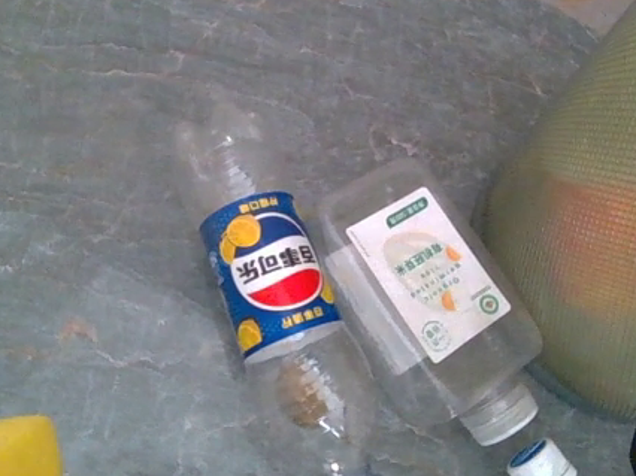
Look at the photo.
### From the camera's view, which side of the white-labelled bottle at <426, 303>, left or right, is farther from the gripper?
Right

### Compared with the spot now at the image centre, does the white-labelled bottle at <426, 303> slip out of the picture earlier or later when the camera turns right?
Later

